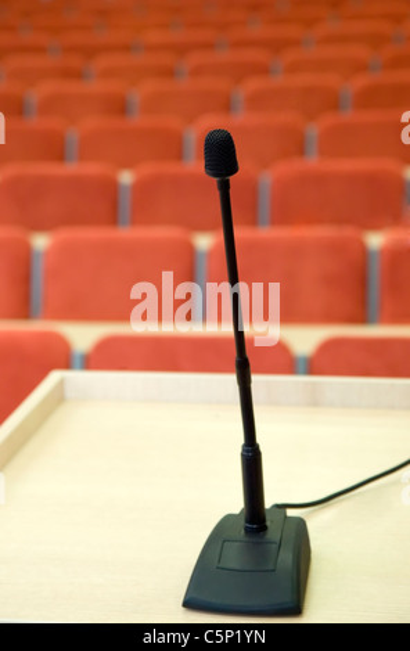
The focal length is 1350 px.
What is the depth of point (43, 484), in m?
1.397
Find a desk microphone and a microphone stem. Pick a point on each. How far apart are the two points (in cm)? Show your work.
Desk microphone: at (258, 532), depth ~ 121.2 cm
Microphone stem: at (243, 378), depth ~ 118.2 cm
Offset in the image plane ~ 14.0 cm
Depth offset = 121.2 - 118.2 = 3.0 cm
Distance = sqrt(offset in the image plane**2 + depth offset**2) = sqrt(14.0**2 + 3.0**2) = 14.3 cm
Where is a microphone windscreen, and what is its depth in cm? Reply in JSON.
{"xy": [220, 154], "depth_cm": 109.2}
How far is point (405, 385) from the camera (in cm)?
160.8
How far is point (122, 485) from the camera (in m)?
1.392
